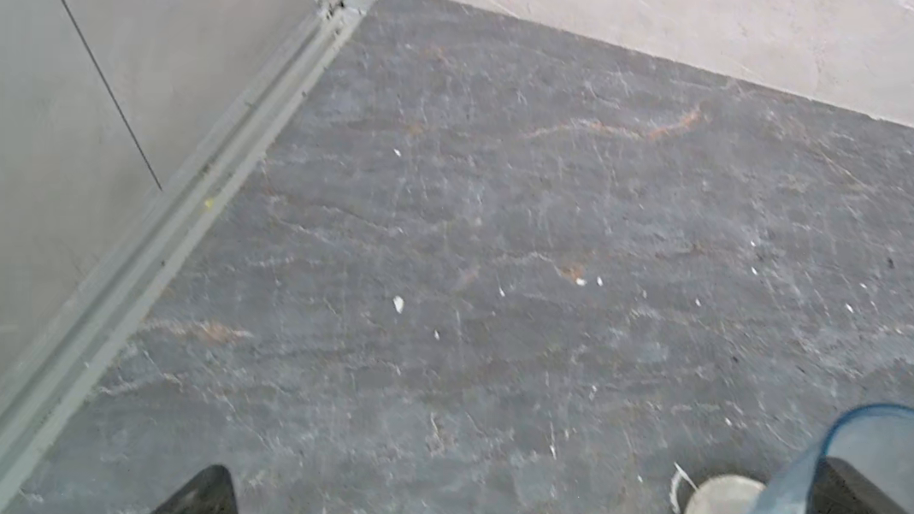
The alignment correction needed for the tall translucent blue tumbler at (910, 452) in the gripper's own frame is 0.16 m right and 0.12 m down.
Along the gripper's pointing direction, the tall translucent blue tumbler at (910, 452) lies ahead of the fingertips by 0.10 m.
